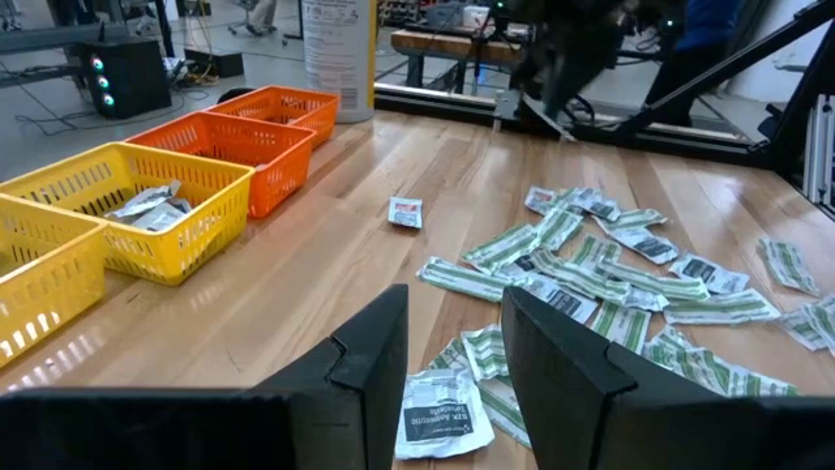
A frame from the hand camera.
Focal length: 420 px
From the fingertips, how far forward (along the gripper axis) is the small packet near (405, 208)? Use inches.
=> 12.9
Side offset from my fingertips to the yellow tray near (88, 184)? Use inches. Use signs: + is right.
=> -11.9
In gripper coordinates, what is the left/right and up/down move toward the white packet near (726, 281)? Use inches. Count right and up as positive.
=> (10.2, -4.2)
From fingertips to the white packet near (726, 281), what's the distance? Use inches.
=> 14.5
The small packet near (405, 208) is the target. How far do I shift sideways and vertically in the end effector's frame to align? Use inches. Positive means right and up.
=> (-1.1, -2.6)
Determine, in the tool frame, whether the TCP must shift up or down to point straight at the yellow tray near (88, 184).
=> down
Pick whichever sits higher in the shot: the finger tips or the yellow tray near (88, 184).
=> the yellow tray near (88, 184)
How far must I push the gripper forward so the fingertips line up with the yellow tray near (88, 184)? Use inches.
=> 10.3
